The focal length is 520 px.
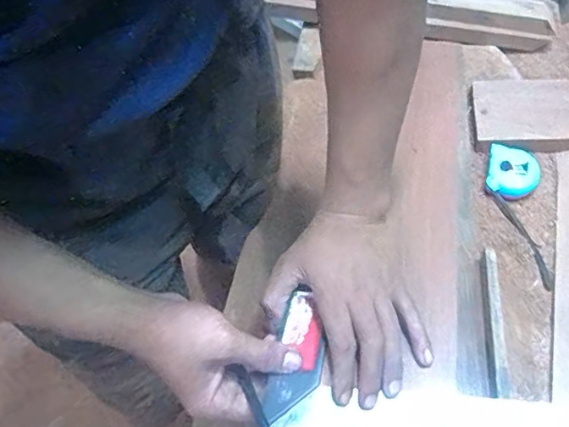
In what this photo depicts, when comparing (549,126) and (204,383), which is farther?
(549,126)

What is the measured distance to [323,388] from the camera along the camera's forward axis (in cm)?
42.8

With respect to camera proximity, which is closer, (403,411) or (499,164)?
(403,411)

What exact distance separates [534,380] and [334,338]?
9.84 inches

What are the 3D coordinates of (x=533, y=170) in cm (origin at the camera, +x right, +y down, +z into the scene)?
(30.8, -5.3, 59.8)

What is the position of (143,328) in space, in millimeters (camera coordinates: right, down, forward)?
(-96, 83, 422)

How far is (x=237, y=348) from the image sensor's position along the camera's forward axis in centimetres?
42.2

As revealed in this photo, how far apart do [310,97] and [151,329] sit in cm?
44.7

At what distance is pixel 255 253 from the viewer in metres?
0.661

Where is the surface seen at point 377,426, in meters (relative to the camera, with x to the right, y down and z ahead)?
(0.075, 0.166, 0.408)

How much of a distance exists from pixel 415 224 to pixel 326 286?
122mm

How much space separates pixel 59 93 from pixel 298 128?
0.386 meters

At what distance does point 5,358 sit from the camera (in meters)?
1.297

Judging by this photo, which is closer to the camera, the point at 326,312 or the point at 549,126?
the point at 326,312

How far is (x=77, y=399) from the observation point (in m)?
1.232

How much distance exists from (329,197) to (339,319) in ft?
0.351

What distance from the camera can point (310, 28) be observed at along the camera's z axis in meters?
0.787

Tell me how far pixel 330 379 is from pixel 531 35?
0.615m

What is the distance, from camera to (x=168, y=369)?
422 mm

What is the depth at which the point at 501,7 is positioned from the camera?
0.757m

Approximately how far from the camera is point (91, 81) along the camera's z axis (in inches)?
15.94

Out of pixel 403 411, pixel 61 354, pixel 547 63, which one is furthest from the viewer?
pixel 547 63

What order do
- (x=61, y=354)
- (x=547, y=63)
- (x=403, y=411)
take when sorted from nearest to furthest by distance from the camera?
(x=403, y=411) → (x=61, y=354) → (x=547, y=63)
